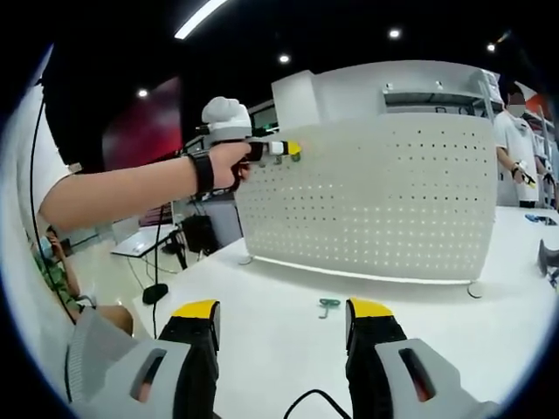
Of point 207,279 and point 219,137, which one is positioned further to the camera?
point 207,279

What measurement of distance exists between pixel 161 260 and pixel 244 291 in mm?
2909

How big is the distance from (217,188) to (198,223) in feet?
8.291

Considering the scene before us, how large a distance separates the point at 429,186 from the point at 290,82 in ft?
9.683

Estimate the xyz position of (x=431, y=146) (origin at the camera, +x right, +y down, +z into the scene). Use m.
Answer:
(0.281, -0.133, 0.247)

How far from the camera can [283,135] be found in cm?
41.9

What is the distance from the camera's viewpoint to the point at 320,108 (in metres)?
2.443

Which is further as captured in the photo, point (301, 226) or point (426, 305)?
point (301, 226)

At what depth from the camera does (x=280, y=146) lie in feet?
1.025

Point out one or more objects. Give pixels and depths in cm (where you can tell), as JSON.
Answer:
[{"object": "plate", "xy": [376, 192], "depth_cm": 34.3}, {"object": "black cable", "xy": [315, 391]}]

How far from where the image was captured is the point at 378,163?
322mm

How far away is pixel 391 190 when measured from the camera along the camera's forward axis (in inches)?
12.71

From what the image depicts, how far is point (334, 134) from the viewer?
0.352 metres

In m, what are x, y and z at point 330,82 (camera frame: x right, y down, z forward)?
(0.760, -2.124, 2.299)

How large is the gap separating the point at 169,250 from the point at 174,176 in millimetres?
3376

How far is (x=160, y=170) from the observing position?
0.183m

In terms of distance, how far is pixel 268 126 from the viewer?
362.7cm
